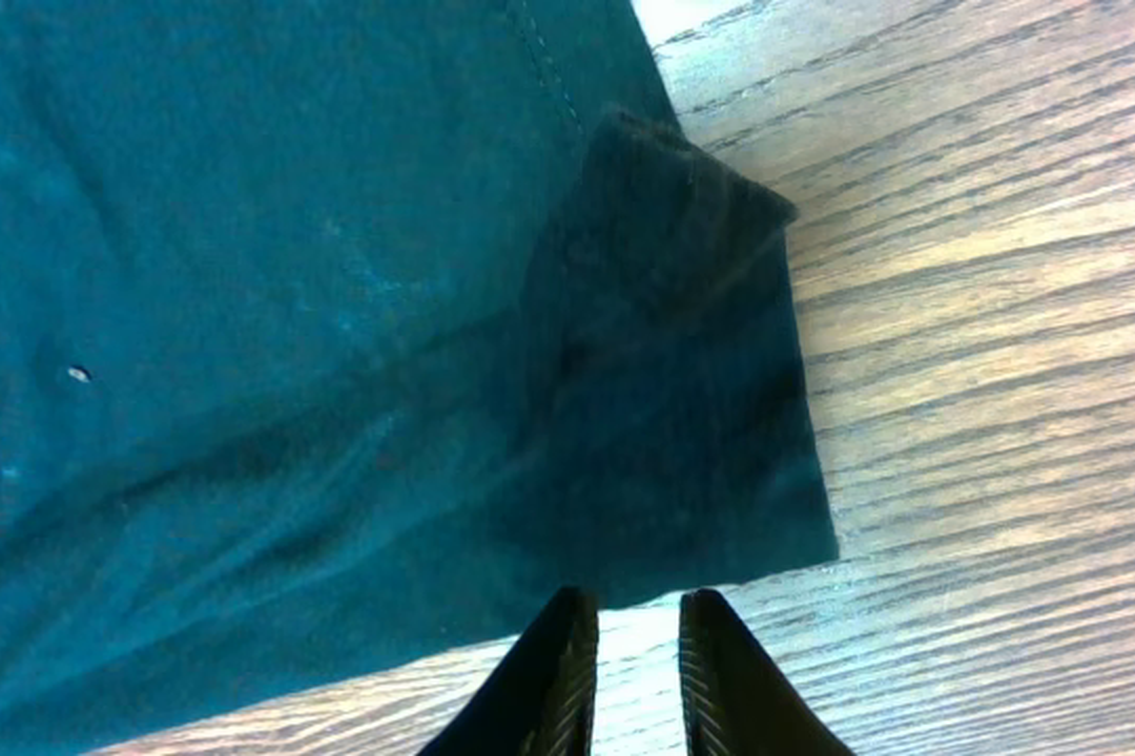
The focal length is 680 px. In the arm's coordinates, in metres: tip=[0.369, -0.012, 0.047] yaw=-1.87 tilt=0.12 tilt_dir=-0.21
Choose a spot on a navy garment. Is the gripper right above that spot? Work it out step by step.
Navy garment: at (385, 370)
Going straight down, the gripper lands at: (638, 461)
Offset right in the image ≈ -0.053 m
Offset up in the image ≈ 0.019 m
Image right, in the arm's axes = (cos(yaw), sin(yaw)) = (cos(-1.87), sin(-1.87)) = (-0.295, -0.956)
Image up, in the arm's axes = (-sin(yaw), cos(yaw)) = (0.956, -0.295)
Move = offset right · image right + offset up · image up = -0.053 · (-0.295, -0.956) + 0.019 · (0.956, -0.295) = (0.034, 0.045) m
Target = tip + move = (0.369, -0.012) + (0.034, 0.045) = (0.403, 0.033) m
Length of the move = √(0.034² + 0.045²) = 0.056 m
Lined up (within 0.02 m)? 0.056 ≥ 0.02, so no
